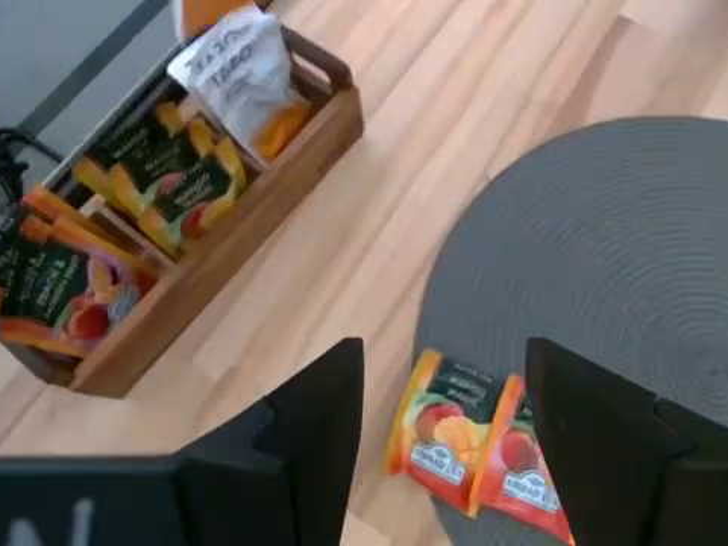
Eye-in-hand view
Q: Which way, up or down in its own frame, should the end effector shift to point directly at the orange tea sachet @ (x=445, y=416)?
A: down
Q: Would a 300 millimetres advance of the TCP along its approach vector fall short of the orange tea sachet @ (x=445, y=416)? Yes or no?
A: no
